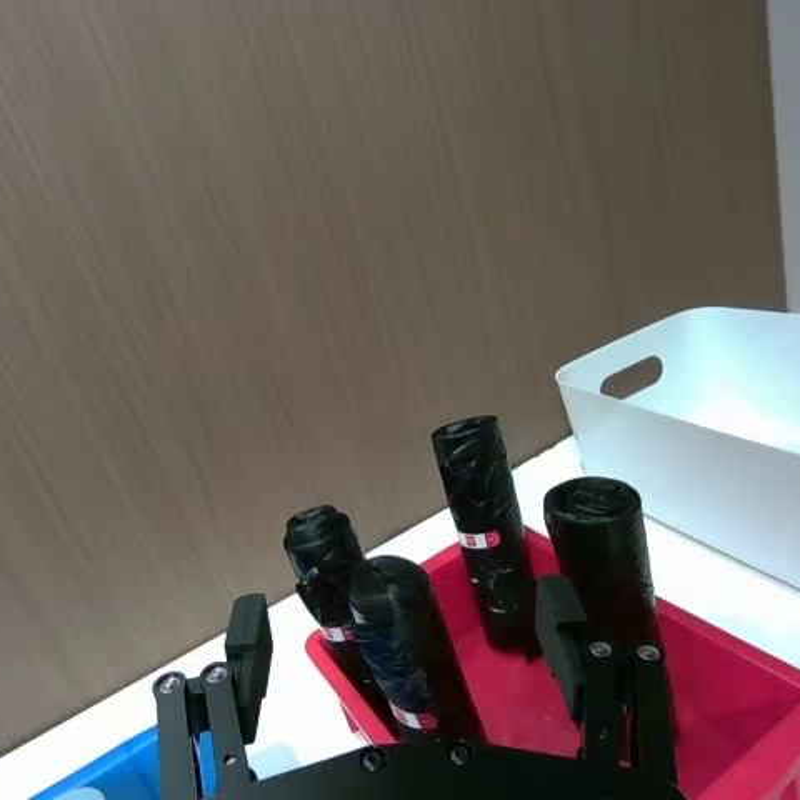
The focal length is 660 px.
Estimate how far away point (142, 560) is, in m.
0.540
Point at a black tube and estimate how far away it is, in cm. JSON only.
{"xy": [467, 445], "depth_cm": 41.9}
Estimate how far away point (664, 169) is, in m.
0.724
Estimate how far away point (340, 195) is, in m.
0.562
